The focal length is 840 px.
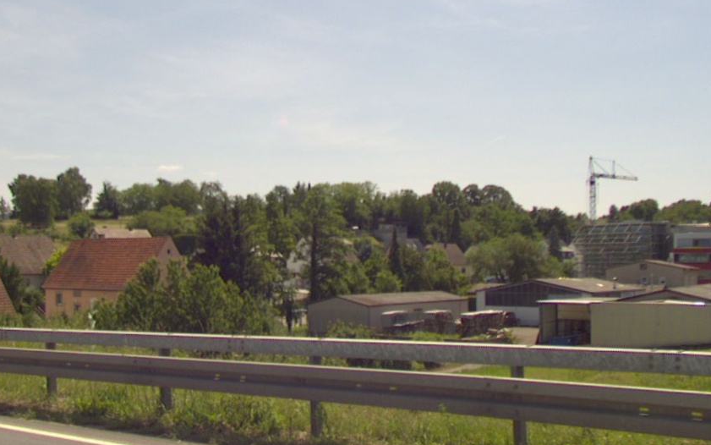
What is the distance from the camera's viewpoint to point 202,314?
52.7 meters

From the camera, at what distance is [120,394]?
933 cm

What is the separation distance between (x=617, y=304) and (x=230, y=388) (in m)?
74.1

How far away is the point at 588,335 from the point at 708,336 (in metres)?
11.1

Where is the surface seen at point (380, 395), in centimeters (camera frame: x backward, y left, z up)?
(-719, -20, -143)

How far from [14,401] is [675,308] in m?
72.5

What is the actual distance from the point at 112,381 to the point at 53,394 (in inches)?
58.9

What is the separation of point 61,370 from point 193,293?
151 ft

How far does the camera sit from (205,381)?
8.17 m

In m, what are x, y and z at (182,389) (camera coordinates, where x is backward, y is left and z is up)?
(-8.39, 1.77, -1.65)

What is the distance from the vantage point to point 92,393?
967cm

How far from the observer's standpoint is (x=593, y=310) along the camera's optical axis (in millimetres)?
78849

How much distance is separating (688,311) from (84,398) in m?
72.4

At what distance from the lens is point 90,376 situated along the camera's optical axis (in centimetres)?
911

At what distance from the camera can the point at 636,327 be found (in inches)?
3031

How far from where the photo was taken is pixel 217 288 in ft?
183

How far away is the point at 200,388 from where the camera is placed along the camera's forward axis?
817cm

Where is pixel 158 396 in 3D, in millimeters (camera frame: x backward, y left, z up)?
(-9077, 2192, -1870)
